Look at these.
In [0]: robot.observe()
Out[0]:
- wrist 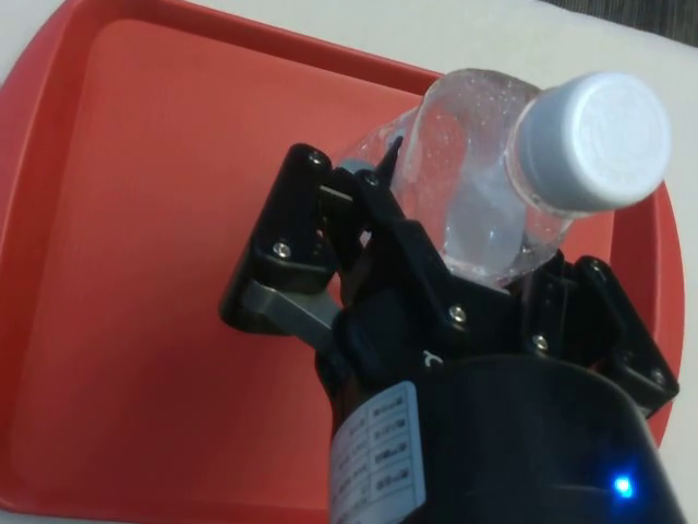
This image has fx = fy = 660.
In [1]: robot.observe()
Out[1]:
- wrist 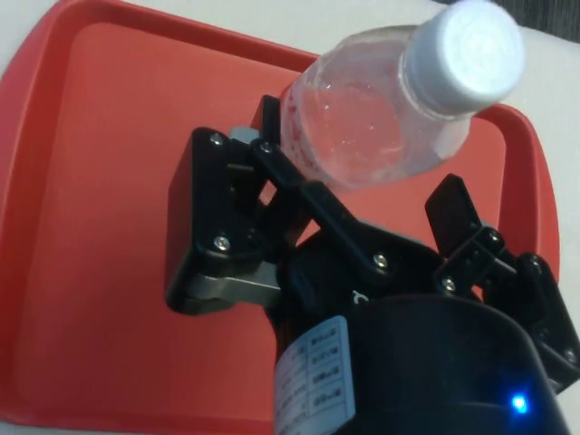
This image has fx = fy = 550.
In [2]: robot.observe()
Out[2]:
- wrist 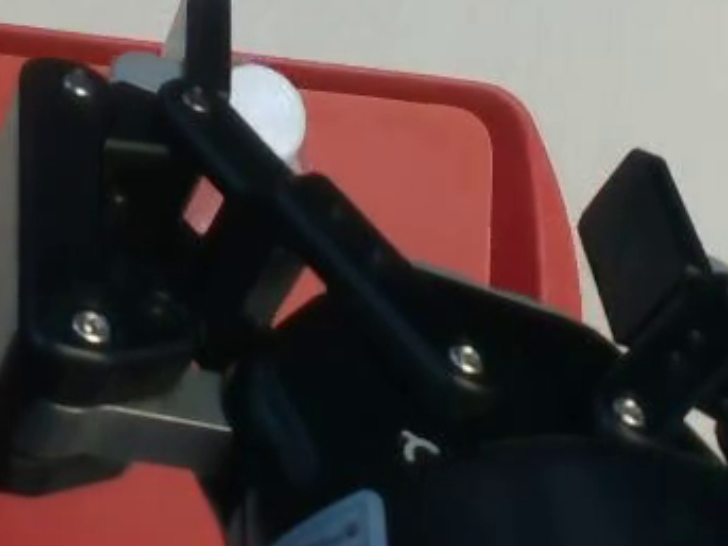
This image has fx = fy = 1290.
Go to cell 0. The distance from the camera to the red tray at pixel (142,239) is 34.1 centimetres.
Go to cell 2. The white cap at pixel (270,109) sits 37.2 centimetres from the camera.
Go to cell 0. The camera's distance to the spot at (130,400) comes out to 33.3 centimetres.
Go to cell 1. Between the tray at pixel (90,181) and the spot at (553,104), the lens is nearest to the tray at pixel (90,181).
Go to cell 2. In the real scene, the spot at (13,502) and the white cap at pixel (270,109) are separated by 26.3 centimetres, point to point.
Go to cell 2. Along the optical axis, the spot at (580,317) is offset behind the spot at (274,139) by 25.3 centimetres.
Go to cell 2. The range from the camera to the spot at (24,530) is 55.1 centimetres.
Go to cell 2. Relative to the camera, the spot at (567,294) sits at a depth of 62.1 centimetres.
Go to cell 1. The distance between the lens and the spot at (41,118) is 32.6 centimetres.
